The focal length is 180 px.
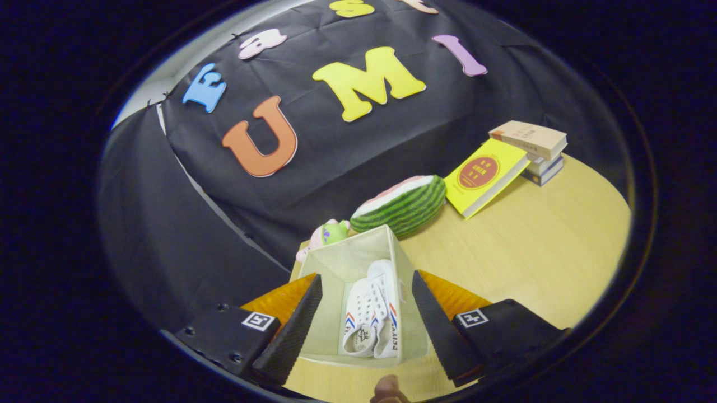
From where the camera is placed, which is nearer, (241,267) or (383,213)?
(383,213)

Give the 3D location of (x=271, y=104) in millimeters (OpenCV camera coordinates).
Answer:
(-381, -489, 562)

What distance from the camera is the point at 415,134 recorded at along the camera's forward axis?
64.1 cm

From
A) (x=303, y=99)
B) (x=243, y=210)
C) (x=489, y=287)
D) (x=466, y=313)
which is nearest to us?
(x=466, y=313)

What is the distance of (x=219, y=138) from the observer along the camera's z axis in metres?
0.60

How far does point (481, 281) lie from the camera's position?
0.920 ft

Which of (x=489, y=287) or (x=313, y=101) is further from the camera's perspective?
(x=313, y=101)

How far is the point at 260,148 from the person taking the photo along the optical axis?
0.65 meters

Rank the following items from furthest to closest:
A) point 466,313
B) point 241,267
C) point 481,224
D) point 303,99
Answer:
point 241,267 → point 303,99 → point 481,224 → point 466,313

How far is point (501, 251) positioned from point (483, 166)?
291mm

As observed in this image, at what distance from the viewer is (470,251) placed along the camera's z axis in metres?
0.35

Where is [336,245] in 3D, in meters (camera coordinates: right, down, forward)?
(-0.056, 0.085, 0.363)

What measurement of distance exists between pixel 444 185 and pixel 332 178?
0.43 metres

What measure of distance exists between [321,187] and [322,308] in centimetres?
54.5

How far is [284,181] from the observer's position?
2.360ft

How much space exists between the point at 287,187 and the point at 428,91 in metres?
0.75

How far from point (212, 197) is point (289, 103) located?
2.219 feet

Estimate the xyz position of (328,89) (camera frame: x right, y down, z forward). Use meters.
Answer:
(-0.138, -0.522, 0.552)

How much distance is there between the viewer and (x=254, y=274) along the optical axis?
723 millimetres

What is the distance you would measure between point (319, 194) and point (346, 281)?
1.469ft

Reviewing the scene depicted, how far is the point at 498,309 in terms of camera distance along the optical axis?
64 mm

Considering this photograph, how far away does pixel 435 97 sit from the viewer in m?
0.56

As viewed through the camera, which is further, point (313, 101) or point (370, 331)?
point (313, 101)
